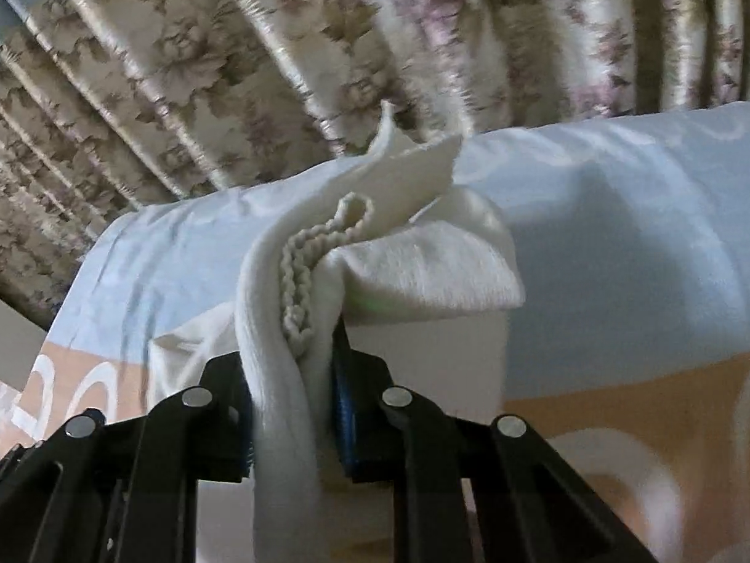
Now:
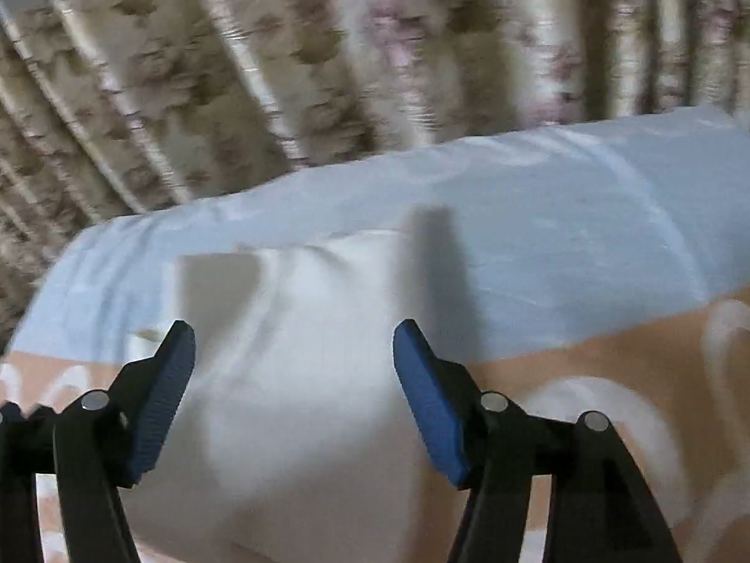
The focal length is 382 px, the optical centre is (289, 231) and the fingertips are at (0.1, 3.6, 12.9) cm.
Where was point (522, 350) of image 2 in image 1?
[551, 391]
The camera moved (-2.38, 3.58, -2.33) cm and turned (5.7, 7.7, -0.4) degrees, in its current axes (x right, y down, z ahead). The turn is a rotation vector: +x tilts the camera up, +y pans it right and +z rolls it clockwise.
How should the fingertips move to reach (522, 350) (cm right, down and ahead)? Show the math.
Same point in image 1: (551, 391)
Lens distortion: too large to triangulate
Estimated depth ≈ 20.5 cm
Right of the camera ≈ 15.1 cm
Down from the camera ≈ 7.7 cm
From the fingertips = (right, down, depth) − fingertips = (15.1, 7.7, 20.5) − (0.1, 3.6, 12.9) = (15.0, 4.1, 7.6) cm
If I closed now, would that point be between the fingertips? no
